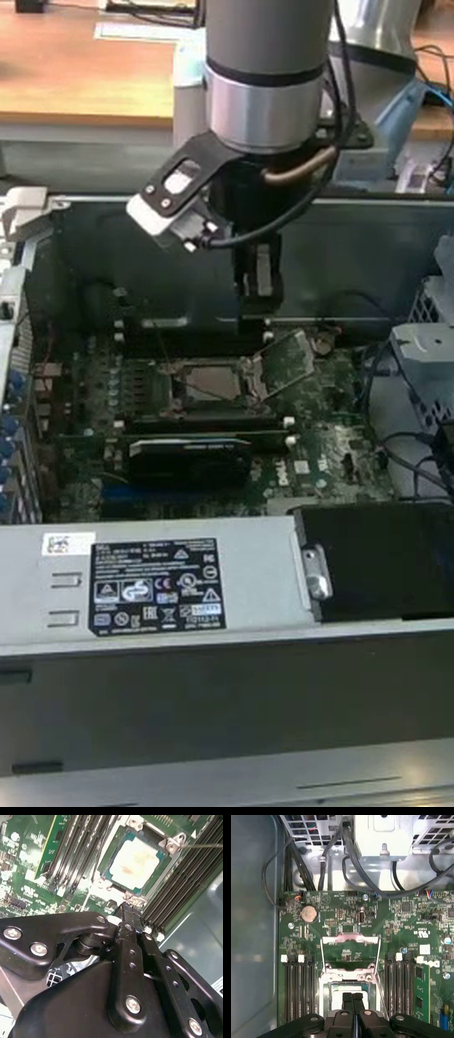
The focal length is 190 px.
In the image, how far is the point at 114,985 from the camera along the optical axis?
6.8 cm

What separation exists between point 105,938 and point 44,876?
0.399 ft

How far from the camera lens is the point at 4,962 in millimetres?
66

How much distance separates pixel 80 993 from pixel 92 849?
0.541ft

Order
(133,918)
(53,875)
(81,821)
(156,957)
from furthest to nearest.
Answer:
(53,875) > (81,821) > (133,918) > (156,957)

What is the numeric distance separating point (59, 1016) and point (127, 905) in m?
0.118

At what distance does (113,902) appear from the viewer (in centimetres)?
22.8

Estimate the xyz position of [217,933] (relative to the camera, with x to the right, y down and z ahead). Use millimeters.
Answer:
(104, 7, 179)

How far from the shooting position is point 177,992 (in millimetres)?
79

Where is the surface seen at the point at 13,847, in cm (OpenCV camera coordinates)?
(-10.4, -8.3, 19.3)

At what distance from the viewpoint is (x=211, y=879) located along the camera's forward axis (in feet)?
0.687

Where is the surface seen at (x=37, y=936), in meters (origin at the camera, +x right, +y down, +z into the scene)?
(-0.030, 0.004, 0.075)

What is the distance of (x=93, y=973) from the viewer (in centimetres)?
7.5

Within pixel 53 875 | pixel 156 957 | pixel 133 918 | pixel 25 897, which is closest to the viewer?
pixel 156 957

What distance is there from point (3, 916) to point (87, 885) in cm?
12.0

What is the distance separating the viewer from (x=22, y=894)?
0.224 metres

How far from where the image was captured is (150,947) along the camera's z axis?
0.114m

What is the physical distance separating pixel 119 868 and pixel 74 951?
0.397ft

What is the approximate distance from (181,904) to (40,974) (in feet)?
0.648

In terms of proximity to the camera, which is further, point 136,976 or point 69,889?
point 69,889

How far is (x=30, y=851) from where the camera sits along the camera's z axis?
0.641 feet

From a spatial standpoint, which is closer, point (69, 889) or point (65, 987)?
point (65, 987)

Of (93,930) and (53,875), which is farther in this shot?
(53,875)
